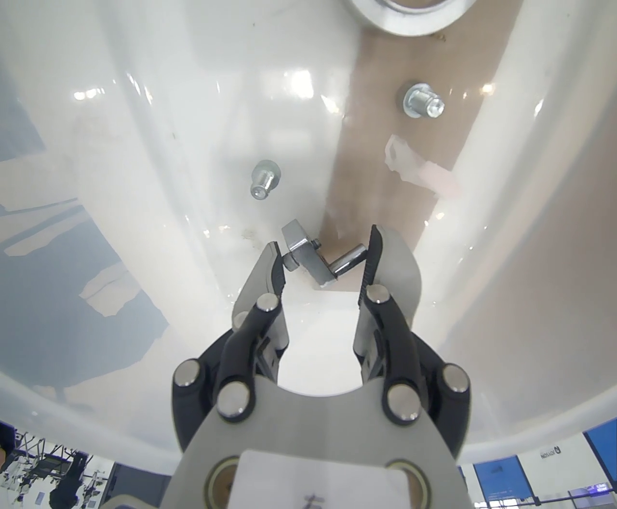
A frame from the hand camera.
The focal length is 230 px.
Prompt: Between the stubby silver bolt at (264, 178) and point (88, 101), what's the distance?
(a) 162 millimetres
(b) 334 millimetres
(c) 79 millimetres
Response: (c)

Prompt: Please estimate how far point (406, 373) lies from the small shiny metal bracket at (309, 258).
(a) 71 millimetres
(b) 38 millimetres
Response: (a)

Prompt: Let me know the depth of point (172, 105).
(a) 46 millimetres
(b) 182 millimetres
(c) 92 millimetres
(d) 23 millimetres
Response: (c)

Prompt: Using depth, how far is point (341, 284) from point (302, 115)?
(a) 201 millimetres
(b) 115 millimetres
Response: (b)

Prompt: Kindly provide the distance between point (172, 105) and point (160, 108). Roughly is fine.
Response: 6 millimetres.

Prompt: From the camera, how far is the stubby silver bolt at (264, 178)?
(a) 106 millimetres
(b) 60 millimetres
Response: (a)

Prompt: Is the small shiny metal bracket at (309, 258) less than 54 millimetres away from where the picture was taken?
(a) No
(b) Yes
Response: (a)

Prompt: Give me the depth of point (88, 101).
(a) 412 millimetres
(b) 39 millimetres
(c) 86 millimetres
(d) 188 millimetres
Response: (c)

